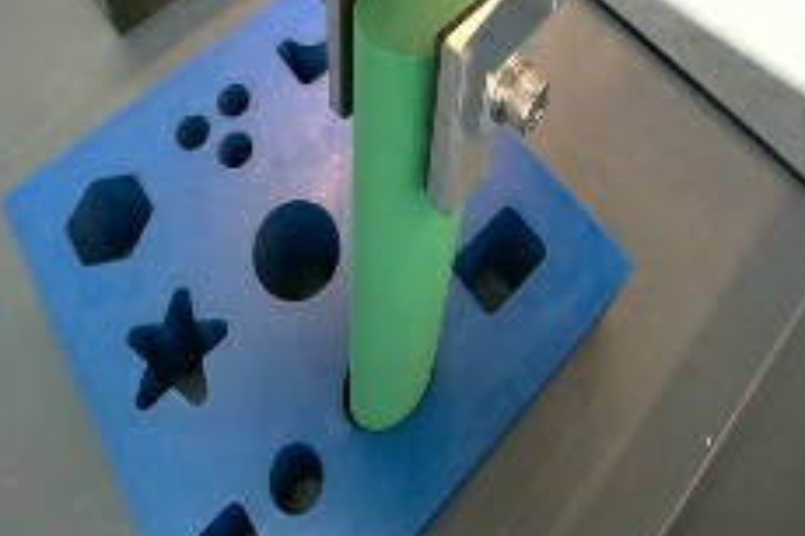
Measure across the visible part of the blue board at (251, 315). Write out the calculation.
True size ≈ 23.8 cm
Edges: (63, 155), (455, 489)
Apparent size = sqrt((455 - 63)^2 + (489 - 155)^2) = 515 px
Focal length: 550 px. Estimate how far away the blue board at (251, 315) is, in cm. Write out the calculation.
Depth = focal length * true size / apparent size = 550 * 23.8 / 515 = 25.4 cm
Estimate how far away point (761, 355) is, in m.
0.299
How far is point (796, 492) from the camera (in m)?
0.220
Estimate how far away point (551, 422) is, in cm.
28.6
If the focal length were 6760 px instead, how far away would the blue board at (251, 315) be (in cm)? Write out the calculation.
Depth = focal length * true size / apparent size = 6760 * 23.8 / 515 = 312.4 cm
